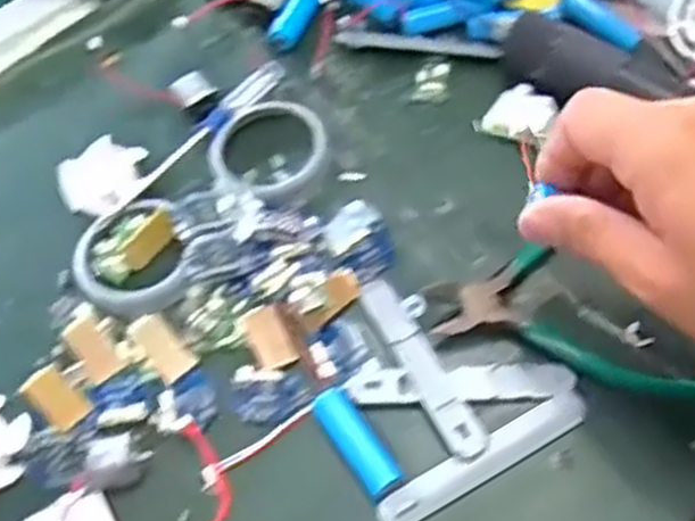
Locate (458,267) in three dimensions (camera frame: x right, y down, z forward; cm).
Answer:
(5.2, 0.3, 41.7)

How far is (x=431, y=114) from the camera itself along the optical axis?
467 millimetres

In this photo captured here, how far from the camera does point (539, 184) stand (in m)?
0.346

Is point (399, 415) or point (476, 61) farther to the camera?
point (476, 61)

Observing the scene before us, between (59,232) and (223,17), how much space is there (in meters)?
0.147

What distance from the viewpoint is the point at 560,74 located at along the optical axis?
0.443 meters

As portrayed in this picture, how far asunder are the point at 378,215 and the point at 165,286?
0.338 feet

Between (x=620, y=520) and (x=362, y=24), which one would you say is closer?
(x=620, y=520)

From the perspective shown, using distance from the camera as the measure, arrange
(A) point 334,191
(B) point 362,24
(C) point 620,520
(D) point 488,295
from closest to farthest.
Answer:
1. (C) point 620,520
2. (D) point 488,295
3. (A) point 334,191
4. (B) point 362,24

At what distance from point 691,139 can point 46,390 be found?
0.938 feet

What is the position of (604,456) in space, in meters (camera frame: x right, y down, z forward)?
(0.107, 0.081, 0.371)

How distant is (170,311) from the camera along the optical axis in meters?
0.423

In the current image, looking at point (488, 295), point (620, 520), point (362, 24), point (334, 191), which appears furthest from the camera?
point (362, 24)

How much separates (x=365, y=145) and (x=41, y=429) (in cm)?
19.7

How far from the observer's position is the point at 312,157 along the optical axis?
45.0 centimetres

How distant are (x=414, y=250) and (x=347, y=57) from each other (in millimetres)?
126

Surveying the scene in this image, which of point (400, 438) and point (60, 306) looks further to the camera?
point (60, 306)

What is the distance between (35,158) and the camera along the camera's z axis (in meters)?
0.468

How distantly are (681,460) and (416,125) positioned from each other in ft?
0.680

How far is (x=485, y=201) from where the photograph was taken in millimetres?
433

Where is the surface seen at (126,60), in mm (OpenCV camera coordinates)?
(-116, -106, 492)

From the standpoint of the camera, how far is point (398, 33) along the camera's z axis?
19.38 inches

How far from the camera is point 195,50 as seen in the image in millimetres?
494
